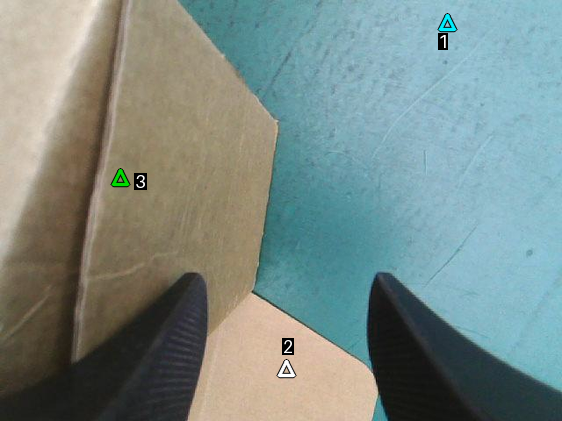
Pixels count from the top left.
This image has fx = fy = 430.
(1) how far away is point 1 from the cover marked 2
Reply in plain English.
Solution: Measured in 3D, the distance from the cover marked 2 to point 1 is 8.7 inches.
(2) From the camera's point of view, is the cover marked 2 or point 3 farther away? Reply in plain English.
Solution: Between the cover marked 2 and point 3, the one that lies farther from the camera is the cover marked 2.
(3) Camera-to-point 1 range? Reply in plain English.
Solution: The distance between the lens and point 1 is 9.6 inches.
